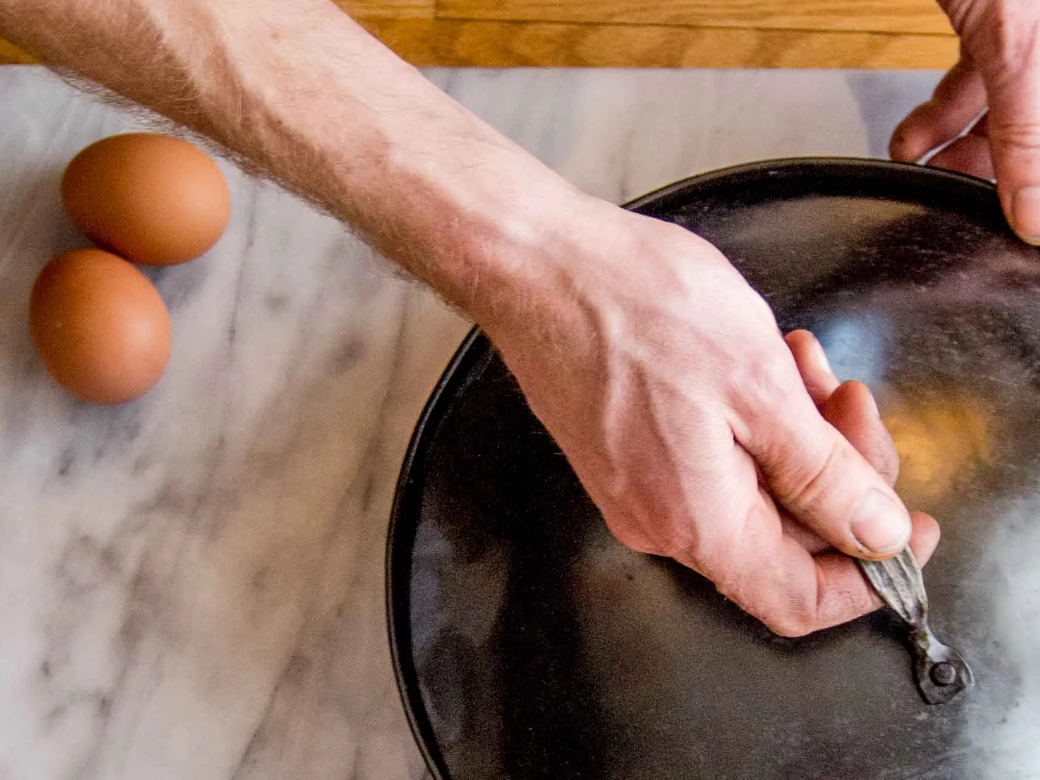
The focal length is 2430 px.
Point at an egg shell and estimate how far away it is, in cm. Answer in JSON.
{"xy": [146, 197], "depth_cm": 85.2}
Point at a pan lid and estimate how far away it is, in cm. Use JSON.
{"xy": [837, 731], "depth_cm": 69.8}
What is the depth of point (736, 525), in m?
0.69
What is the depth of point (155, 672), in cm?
87.8
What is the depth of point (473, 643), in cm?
74.6
